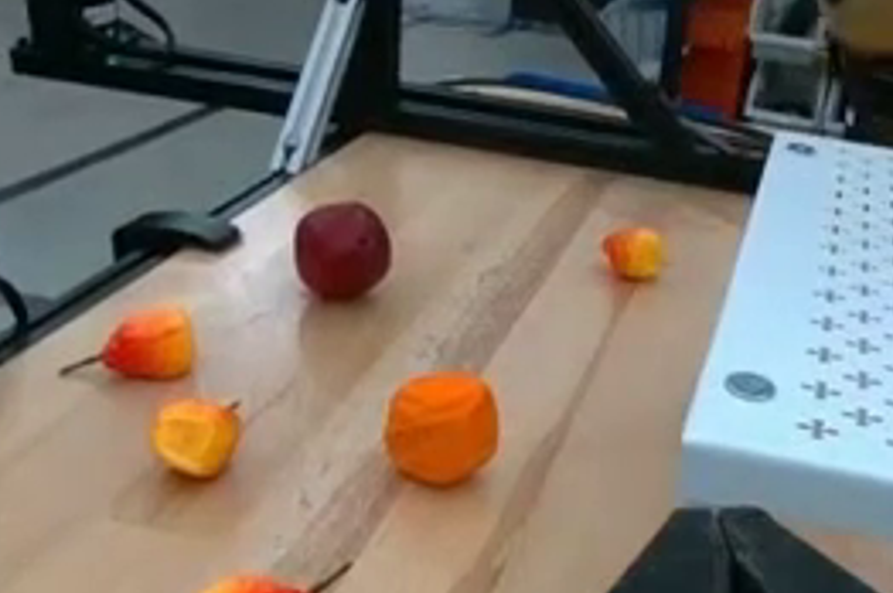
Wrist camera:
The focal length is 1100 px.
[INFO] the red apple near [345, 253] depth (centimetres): 52.6
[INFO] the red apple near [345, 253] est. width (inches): 1.8
